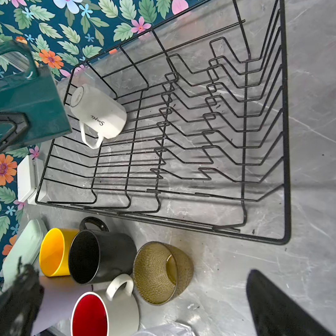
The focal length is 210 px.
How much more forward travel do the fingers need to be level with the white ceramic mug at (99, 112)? Around 36.7 centimetres
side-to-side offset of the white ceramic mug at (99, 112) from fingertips Left by 8.1 centimetres
